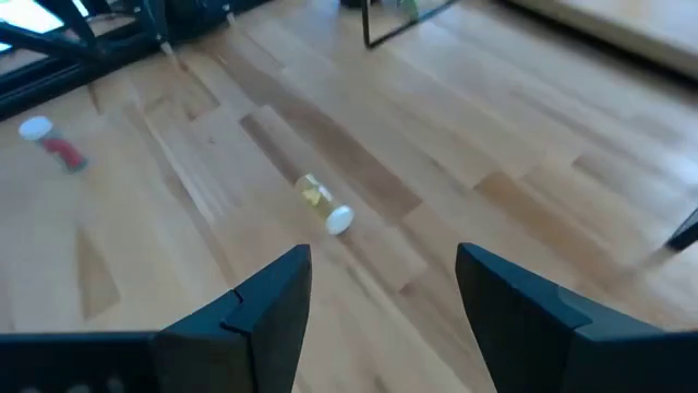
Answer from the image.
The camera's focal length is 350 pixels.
Question: Which appears later when sweeping across the photo from left to right, the white-capped yellow bottle at <335, 212> or the white cap at <37, 126>?
Answer: the white-capped yellow bottle

Question: Does nudging the white-capped yellow bottle at <335, 212> toward the right edge of the picture mean closing in on the white cap at <37, 126> sideways?
Answer: no

